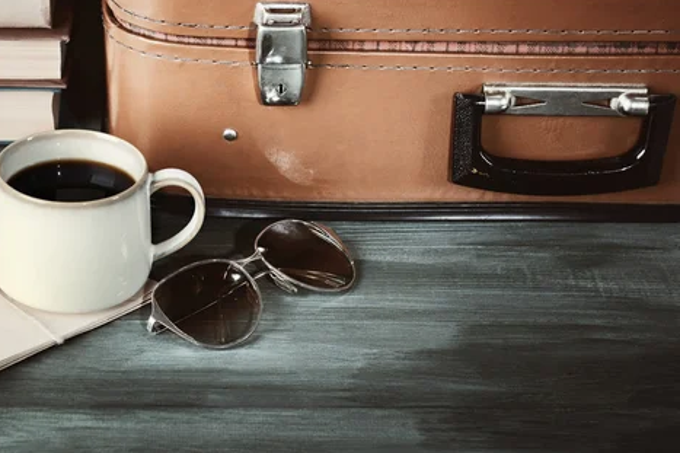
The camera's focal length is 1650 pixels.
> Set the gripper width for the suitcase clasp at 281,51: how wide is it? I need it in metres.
0.030 metres.
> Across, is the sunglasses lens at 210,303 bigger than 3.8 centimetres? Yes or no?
Yes.
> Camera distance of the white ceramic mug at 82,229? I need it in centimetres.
92.3 centimetres.
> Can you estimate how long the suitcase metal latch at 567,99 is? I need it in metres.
0.099 metres.
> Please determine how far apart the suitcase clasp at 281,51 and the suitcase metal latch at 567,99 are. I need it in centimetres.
17.8 centimetres.
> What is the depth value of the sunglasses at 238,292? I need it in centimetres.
98.4 centimetres.
